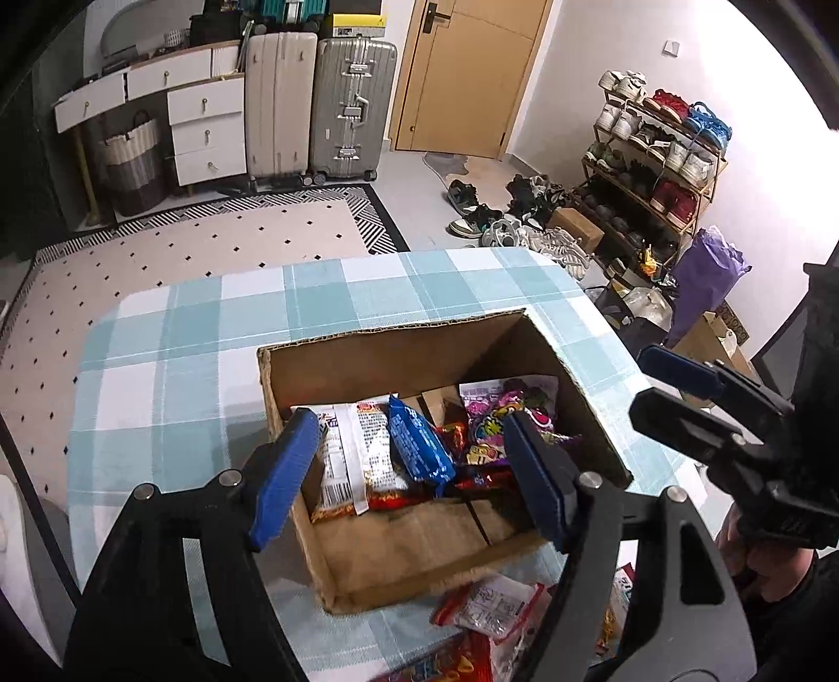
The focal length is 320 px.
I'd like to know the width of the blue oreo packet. Around 1.1 in across.
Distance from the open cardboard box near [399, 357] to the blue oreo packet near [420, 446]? 2.6 in
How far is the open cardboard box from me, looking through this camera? It's 9.1 in away.
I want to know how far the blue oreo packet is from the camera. About 8.1 in.
